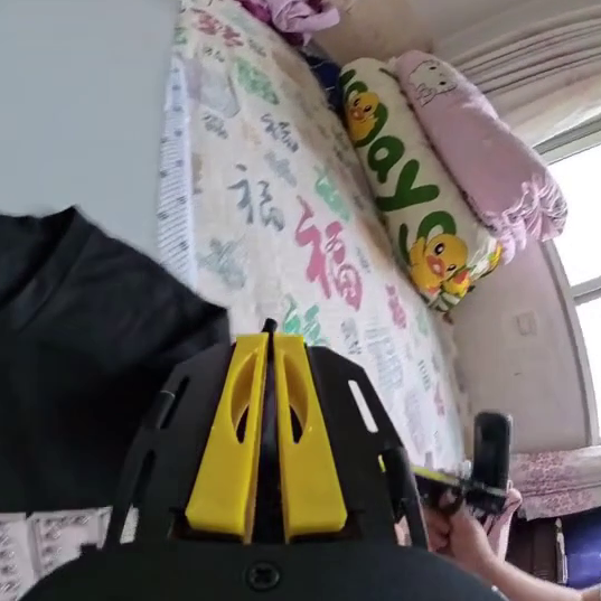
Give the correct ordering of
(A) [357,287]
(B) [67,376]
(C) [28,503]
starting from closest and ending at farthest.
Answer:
1. (C) [28,503]
2. (B) [67,376]
3. (A) [357,287]

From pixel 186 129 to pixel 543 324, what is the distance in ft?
6.066

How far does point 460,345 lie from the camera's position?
1701mm

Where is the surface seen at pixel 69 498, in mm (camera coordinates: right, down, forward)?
(-202, 172, 193)

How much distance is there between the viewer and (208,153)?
55.0cm

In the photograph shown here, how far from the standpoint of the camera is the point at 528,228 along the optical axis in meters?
1.145

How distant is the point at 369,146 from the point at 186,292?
120.0 centimetres

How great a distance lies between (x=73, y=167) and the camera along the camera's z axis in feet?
1.014

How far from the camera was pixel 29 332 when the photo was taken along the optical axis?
21.8 cm

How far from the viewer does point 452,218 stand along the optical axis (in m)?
1.068

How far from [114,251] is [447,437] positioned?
4.224ft

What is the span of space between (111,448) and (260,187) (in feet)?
1.832

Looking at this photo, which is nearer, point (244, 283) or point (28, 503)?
point (28, 503)

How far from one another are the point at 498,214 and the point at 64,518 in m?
1.308

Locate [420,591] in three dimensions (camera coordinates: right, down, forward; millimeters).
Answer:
(24, 52, 40)

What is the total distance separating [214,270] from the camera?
462 mm

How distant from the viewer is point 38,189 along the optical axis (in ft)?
0.872

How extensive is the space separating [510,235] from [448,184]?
345 millimetres

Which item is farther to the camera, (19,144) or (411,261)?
(411,261)

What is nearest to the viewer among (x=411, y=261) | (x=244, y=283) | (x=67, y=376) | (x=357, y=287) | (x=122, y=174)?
(x=67, y=376)

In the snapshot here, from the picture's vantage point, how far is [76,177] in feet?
1.020

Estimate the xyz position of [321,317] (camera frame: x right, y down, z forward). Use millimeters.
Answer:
(43, 33, 633)

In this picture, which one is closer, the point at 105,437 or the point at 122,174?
the point at 105,437
